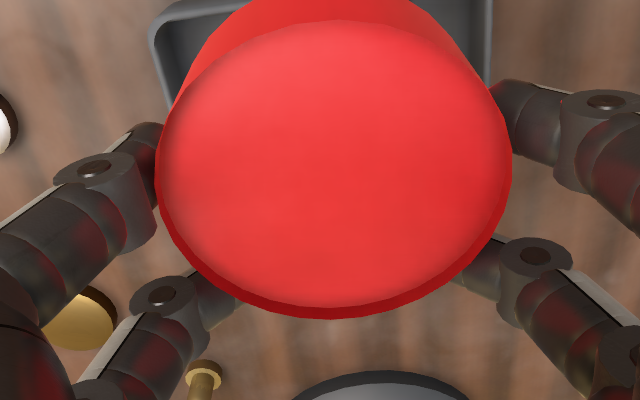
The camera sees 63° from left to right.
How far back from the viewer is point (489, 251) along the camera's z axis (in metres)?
0.127

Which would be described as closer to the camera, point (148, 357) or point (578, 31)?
point (148, 357)

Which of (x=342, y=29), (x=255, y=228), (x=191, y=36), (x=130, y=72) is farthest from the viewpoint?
(x=130, y=72)

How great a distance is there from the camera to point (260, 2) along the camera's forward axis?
0.109 metres

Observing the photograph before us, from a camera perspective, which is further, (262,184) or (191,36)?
(191,36)

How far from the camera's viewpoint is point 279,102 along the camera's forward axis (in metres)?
0.102

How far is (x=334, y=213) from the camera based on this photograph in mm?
117

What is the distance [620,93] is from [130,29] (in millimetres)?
186

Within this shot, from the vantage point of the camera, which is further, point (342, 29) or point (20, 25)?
point (20, 25)

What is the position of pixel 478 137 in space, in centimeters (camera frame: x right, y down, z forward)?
(3.2, -1.3, 10.7)

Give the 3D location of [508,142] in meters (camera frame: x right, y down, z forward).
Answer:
(0.038, -0.012, 0.106)

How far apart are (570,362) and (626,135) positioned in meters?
0.045

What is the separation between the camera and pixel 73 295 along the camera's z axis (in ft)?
0.300

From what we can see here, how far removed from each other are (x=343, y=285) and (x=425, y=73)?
0.057 m

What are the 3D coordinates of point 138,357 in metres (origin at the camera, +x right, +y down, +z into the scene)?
(-0.038, 0.033, 0.110)

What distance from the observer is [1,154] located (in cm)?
24.9

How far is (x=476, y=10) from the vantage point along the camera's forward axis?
0.189 metres

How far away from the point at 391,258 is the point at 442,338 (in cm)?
21.1

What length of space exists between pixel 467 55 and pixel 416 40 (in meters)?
0.122

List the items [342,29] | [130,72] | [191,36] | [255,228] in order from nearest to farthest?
[342,29] < [255,228] < [191,36] < [130,72]

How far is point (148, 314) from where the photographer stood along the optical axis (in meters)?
0.120

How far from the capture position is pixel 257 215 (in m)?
0.117

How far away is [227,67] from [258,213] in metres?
0.034
